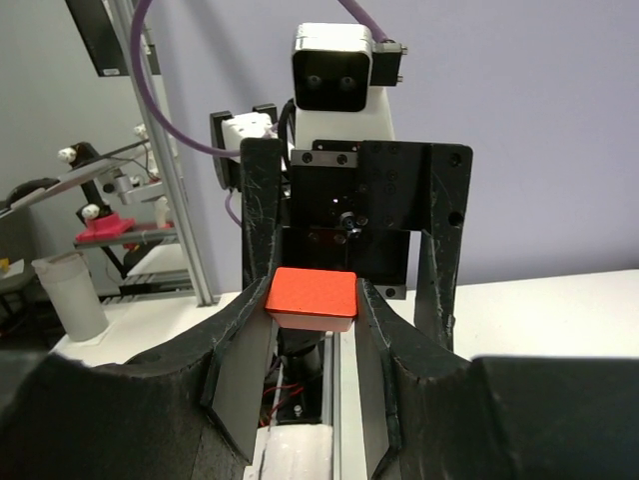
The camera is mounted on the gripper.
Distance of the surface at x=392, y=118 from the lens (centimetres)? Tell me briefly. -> Close to 77.9 cm.
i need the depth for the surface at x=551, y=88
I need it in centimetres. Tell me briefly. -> Somewhere near 75.2 cm.
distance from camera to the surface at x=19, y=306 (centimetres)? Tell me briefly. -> Around 261.2 cm.
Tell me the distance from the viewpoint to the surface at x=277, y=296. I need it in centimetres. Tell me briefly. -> I'd estimate 13.2 cm.
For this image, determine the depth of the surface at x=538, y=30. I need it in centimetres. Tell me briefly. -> About 71.2 cm from the camera.
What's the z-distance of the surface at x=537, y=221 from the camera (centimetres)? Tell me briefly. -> It's roughly 85.9 cm from the lens.
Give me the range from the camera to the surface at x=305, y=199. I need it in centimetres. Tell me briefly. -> 23.3 cm, roughly.
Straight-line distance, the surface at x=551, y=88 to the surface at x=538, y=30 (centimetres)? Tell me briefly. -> They're about 11.0 cm apart.
